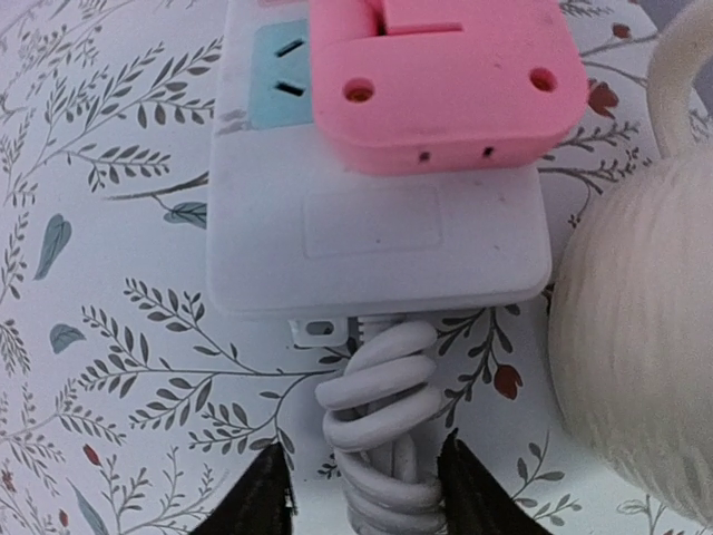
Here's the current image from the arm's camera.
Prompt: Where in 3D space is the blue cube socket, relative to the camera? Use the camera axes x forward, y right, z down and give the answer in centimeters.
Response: (8.5, -1.9, -4.4)

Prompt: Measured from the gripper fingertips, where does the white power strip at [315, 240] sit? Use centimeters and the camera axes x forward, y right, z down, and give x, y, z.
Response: (-1.3, -1.0, -5.8)

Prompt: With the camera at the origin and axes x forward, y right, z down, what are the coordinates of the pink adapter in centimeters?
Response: (6.5, 1.3, -3.3)

